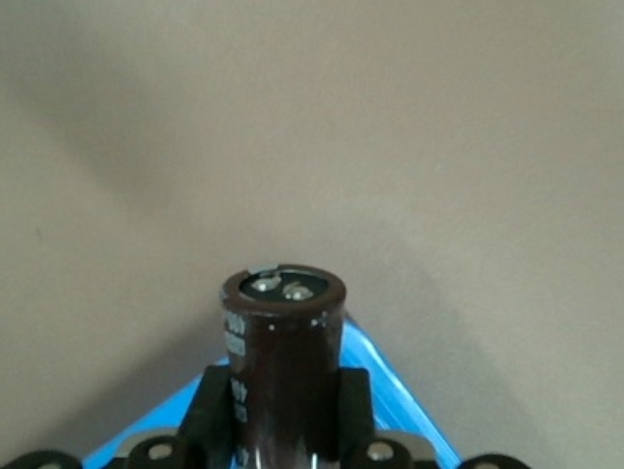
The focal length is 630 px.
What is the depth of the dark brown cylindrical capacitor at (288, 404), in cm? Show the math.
Physical size: about 2.4 cm
Edges: (234, 404), (336, 404)
Size in pixels = 336 - 234 = 102 px
Distance = focal length * physical size / size in pixels = 630 * 2.4 / 102 = 14.8 cm
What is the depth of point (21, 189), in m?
0.288
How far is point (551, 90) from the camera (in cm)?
31.8
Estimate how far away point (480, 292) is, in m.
0.331
